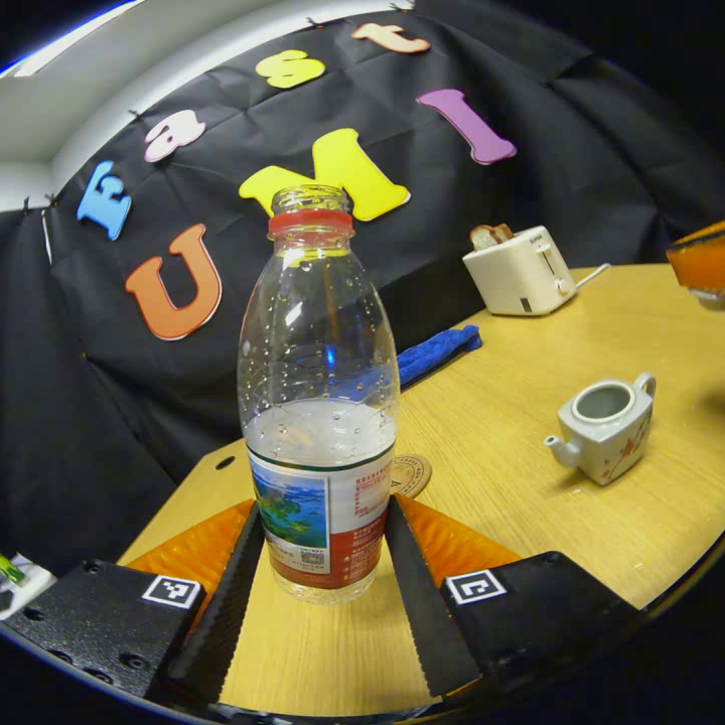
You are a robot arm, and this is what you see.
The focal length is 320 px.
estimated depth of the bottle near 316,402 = 11 cm
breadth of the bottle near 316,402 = 6 cm
